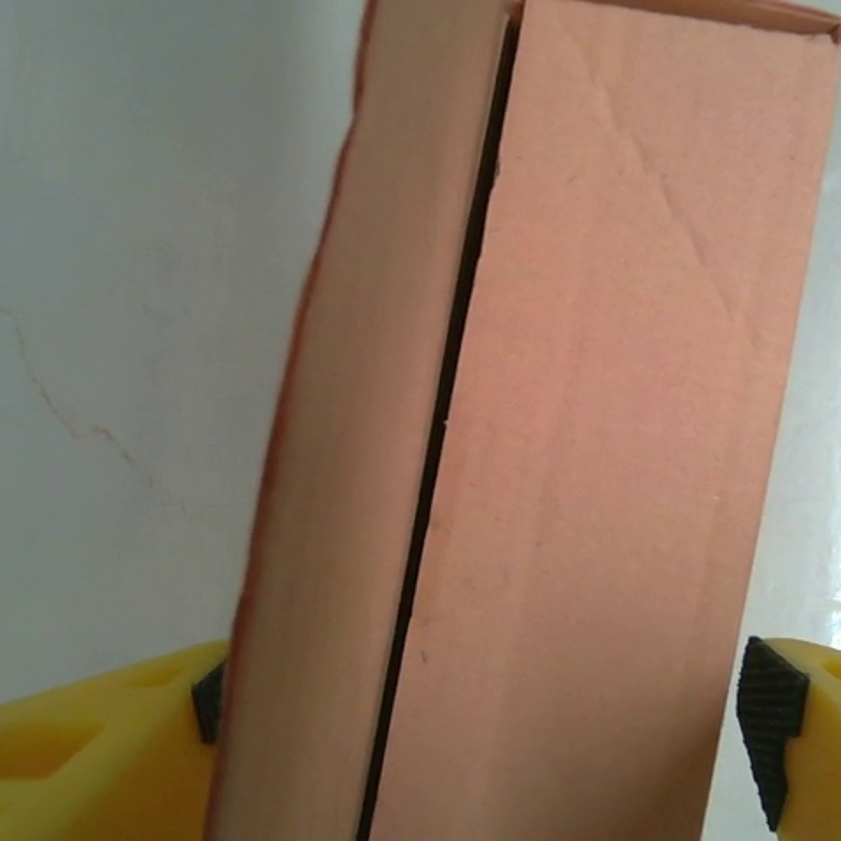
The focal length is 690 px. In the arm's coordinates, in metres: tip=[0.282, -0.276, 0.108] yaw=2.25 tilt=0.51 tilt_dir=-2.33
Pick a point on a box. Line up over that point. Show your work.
Box: at (533, 384)
Where the gripper would land: (501, 675)
Gap right in the picture ≈ 0.005 m
Gap up in the picture ≈ 0.037 m
Picture right, in the arm's axes = (cos(yaw), sin(yaw)) = (cos(2.25), sin(2.25)) = (-0.628, 0.778)
Picture up, in the arm's axes = (-sin(yaw), cos(yaw)) = (-0.778, -0.628)
Move = gap right × picture right + gap up × picture up = 0.005 × (-0.628, 0.778) + 0.037 × (-0.778, -0.628) = (-0.032, -0.019) m
Target = tip + move = (0.282, -0.276) + (-0.032, -0.019) = (0.250, -0.295) m
Length of the move = √((-0.032)² + (-0.019)²) = 0.037 m
Lined up to begin with (within 0.02 m)? 0.037 ≥ 0.02, so no
